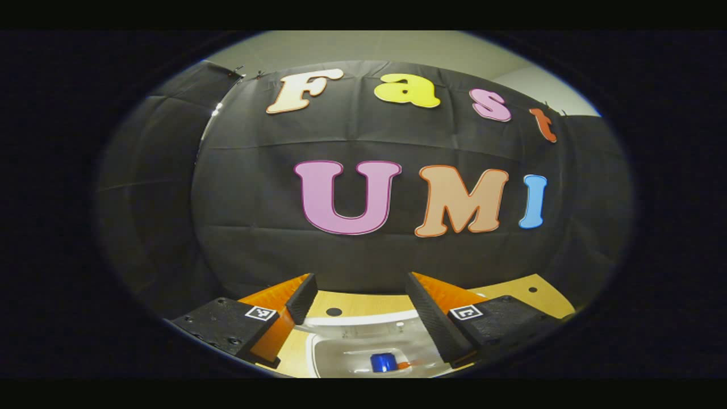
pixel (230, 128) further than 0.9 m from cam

No

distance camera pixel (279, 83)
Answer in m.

Roughly 0.503 m.

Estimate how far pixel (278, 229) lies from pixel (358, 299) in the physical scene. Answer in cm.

Estimated: 40.9 cm.

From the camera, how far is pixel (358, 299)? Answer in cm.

Somewhere near 59.1 cm.

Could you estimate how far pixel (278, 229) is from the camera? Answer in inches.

Close to 21.8 in.

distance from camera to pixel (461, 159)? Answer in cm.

Pixel (461, 159) sits about 50.1 cm away.

